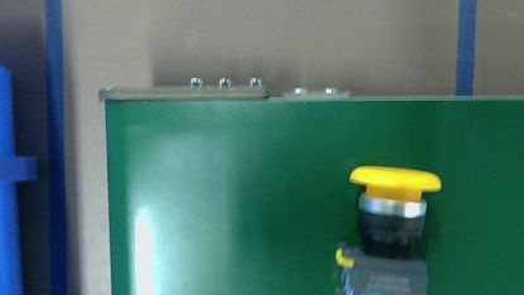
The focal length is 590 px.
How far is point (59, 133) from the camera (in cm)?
35.3
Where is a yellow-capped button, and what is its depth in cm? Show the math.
Position in the image: (388, 183)
Edges: (350, 180), (439, 187)
Apparent size = sqrt((439 - 350)^2 + (187 - 180)^2) = 89 px
Physical size ≈ 4.2 cm
Depth = focal length * physical size / apparent size = 590 * 4.2 / 89 = 27.8 cm
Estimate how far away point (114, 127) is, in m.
0.282
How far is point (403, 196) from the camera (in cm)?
27.9
